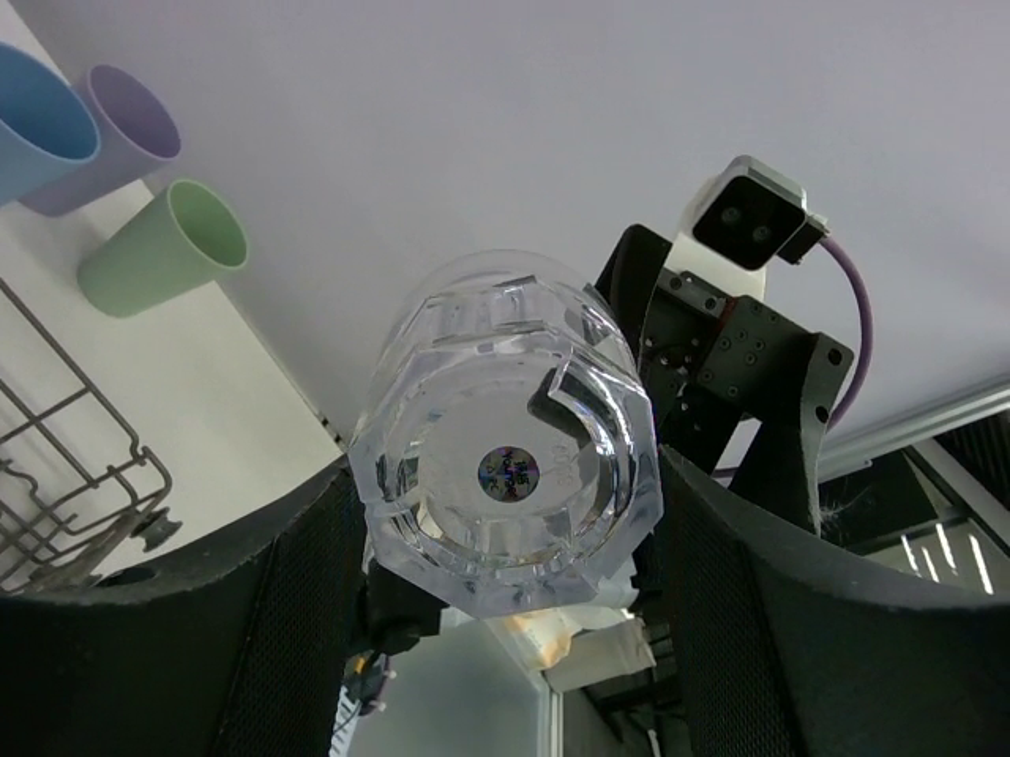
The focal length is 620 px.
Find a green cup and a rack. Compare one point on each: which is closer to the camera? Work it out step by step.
Green cup: at (183, 243), depth ≈ 50.4 cm
Rack: at (60, 527), depth ≈ 43.7 cm
Comparison: 43.7 < 50.4
Closer: rack
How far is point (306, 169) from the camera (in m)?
0.73
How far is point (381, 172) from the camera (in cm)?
72.7
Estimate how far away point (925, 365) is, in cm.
79.0
